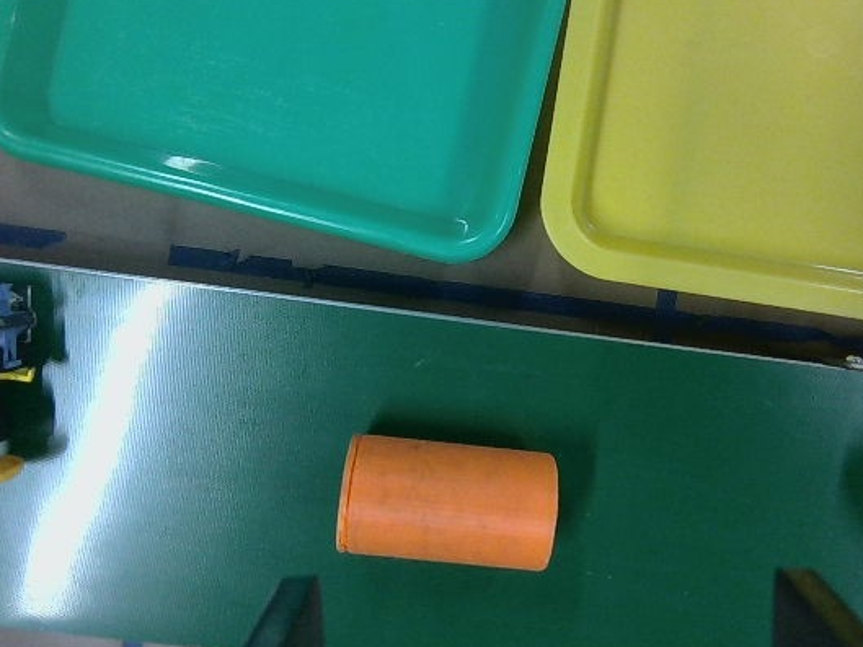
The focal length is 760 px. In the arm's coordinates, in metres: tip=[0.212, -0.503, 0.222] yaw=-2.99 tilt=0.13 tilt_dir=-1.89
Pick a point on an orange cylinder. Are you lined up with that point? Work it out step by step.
Orange cylinder: pixel (447, 501)
Where the gripper would land: (499, 472)
Offset right in the picture ≈ -0.021 m
Offset up in the picture ≈ -0.009 m
Picture right, in the arm's axes = (cos(yaw), sin(yaw)) = (cos(-2.99), sin(-2.99)) = (-0.989, -0.151)
Picture up, in the arm's axes = (-sin(yaw), cos(yaw)) = (0.151, -0.989)
Move = offset right × picture right + offset up × picture up = -0.021 × (-0.989, -0.151) + (-0.009) × (0.151, -0.989) = (0.019, 0.012) m
Target = tip + move = (0.212, -0.503) + (0.019, 0.012) = (0.231, -0.491) m
Distance to move = √(0.019² + 0.012²) = 0.022 m
Lined up (within 0.02 m)? 0.022 ≥ 0.02, so no
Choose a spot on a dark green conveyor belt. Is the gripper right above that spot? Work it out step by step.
Dark green conveyor belt: pixel (695, 418)
Where the gripper would land: (499, 472)
Offset right in the picture ≈ 0.085 m
Offset up in the picture ≈ 0.015 m
Picture right, in the arm's axes = (cos(yaw), sin(yaw)) = (cos(-2.99), sin(-2.99)) = (-0.989, -0.151)
Picture up, in the arm's axes = (-sin(yaw), cos(yaw)) = (0.151, -0.989)
Move = offset right × picture right + offset up × picture up = 0.085 × (-0.989, -0.151) + 0.015 × (0.151, -0.989) = (-0.082, -0.028) m
Target = tip + move = (0.212, -0.503) + (-0.082, -0.028) = (0.130, -0.531) m
Distance to move = √((-0.082)² + (-0.028)²) = 0.087 m
Lined up (within 0.02 m)? 0.087 ≥ 0.02, so no
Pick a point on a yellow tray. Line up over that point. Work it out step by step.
Yellow tray: pixel (614, 245)
Where the gripper would land: (499, 472)
Offset right in the picture ≈ 0.062 m
Offset up in the picture ≈ 0.093 m
Picture right, in the arm's axes = (cos(yaw), sin(yaw)) = (cos(-2.99), sin(-2.99)) = (-0.989, -0.151)
Picture up, in the arm's axes = (-sin(yaw), cos(yaw)) = (0.151, -0.989)
Move = offset right × picture right + offset up × picture up = 0.062 × (-0.989, -0.151) + 0.093 × (0.151, -0.989) = (-0.047, -0.101) m
Target = tip + move = (0.212, -0.503) + (-0.047, -0.101) = (0.165, -0.604) m
Distance to move = √((-0.047)² + (-0.101)²) = 0.111 m
Lined up before the move (within 0.02 m)? 0.111 ≥ 0.02, so no
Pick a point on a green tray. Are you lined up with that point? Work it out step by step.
Green tray: pixel (75, 140)
Where the gripper would land: (499, 472)
Offset right in the picture ≈ -0.187 m
Offset up in the picture ≈ 0.146 m
Picture right, in the arm's axes = (cos(yaw), sin(yaw)) = (cos(-2.99), sin(-2.99)) = (-0.989, -0.151)
Picture up, in the arm's axes = (-sin(yaw), cos(yaw)) = (0.151, -0.989)
Move = offset right × picture right + offset up × picture up = -0.187 × (-0.989, -0.151) + 0.146 × (0.151, -0.989) = (0.207, -0.116) m
Target = tip + move = (0.212, -0.503) + (0.207, -0.116) = (0.419, -0.619) m
Distance to move = √(0.207² + (-0.116)²) = 0.237 m
Lined up (within 0.02 m)? 0.237 ≥ 0.02, so no
